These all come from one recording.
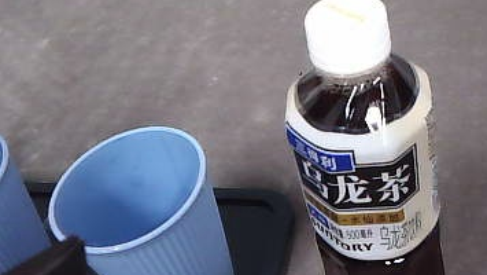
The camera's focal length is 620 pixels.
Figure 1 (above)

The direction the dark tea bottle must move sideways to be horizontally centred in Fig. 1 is left.
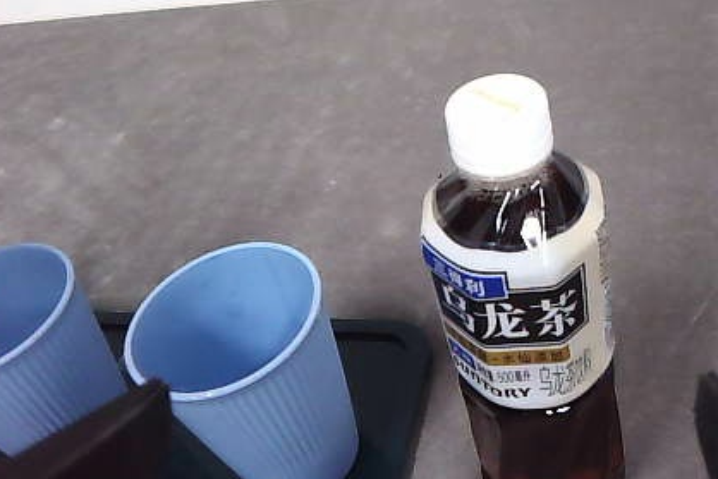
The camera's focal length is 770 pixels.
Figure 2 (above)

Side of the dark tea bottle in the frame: right.
